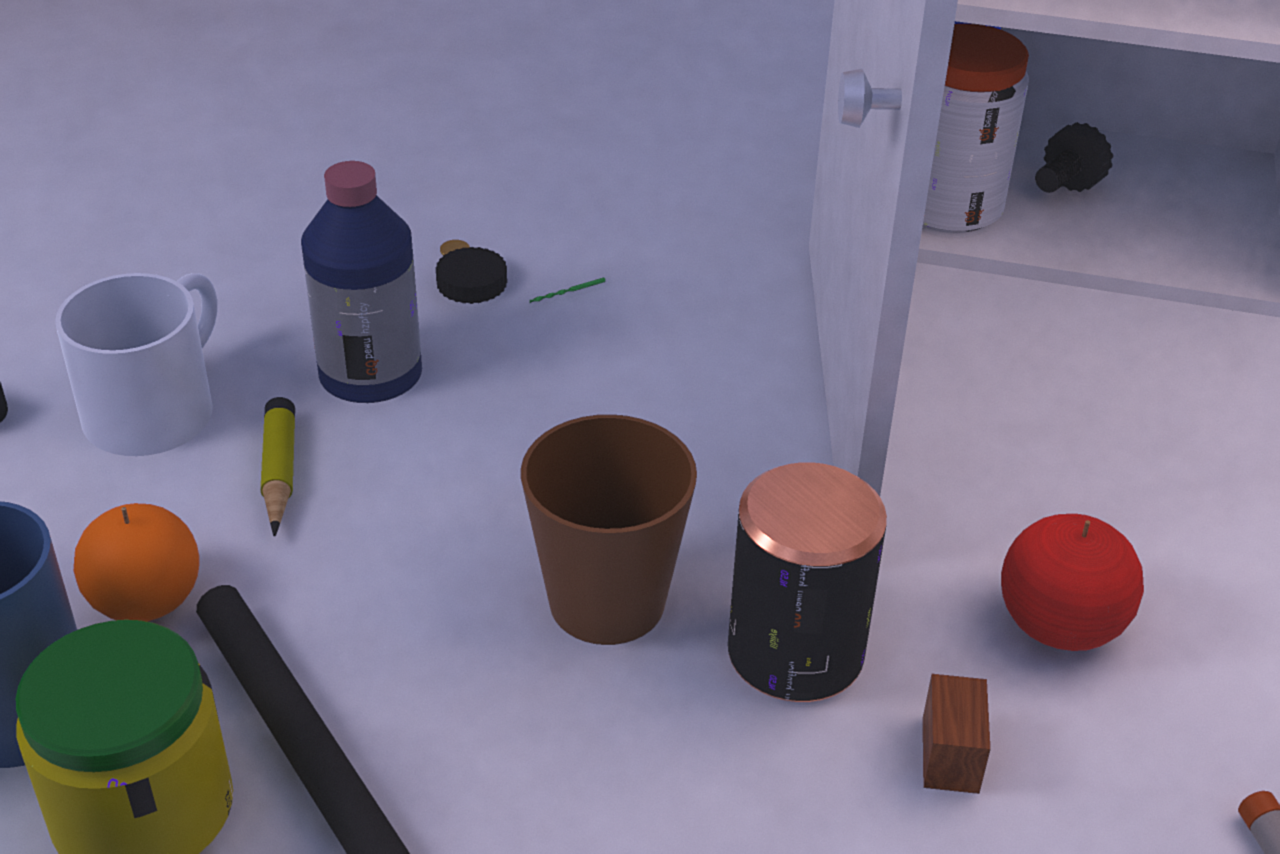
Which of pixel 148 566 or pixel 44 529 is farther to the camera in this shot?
pixel 148 566

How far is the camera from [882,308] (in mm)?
841

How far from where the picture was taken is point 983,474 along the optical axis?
1.025 meters

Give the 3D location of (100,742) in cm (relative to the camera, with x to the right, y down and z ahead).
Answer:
(-23.6, 13.8, 73.6)

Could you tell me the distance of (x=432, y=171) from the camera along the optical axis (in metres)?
1.272

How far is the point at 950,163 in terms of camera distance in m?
1.161

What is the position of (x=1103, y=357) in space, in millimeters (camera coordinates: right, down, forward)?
(308, -46, 1116)

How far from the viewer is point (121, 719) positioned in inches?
29.37

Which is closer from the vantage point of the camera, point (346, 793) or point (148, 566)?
point (346, 793)

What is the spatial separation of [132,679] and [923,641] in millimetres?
416

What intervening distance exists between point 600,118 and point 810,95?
176 mm

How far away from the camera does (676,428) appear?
1052mm

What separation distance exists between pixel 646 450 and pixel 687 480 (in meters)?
0.039

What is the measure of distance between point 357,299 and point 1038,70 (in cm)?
59.1

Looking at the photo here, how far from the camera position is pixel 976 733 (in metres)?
0.827

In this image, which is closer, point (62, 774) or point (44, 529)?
point (62, 774)

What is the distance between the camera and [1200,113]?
1.289 metres
